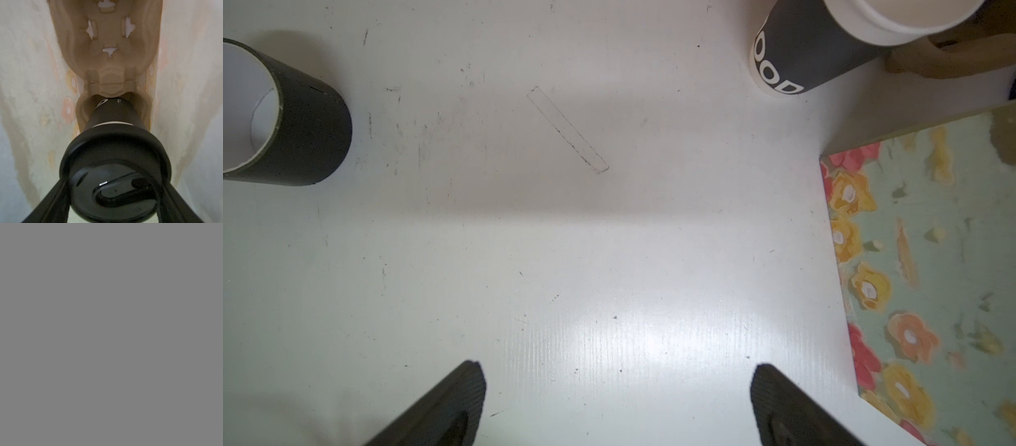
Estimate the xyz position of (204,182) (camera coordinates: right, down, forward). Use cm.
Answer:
(17.0, 12.1, 22.7)

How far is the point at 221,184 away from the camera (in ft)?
0.712

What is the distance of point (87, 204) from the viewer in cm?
8.4

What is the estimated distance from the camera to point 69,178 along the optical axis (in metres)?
0.077

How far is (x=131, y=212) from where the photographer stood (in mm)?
87

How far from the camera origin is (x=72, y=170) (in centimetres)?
7.7

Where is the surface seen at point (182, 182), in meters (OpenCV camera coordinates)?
(0.134, 0.124, 0.235)

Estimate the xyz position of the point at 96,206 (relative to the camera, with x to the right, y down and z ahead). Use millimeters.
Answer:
(-10, 59, 85)

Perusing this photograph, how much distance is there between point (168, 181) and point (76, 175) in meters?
0.061

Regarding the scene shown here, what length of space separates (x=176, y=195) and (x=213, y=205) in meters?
0.266

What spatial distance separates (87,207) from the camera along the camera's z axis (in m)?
0.085

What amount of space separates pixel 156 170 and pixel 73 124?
155mm

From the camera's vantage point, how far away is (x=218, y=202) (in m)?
0.226

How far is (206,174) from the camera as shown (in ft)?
0.725

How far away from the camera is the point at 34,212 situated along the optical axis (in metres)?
0.061
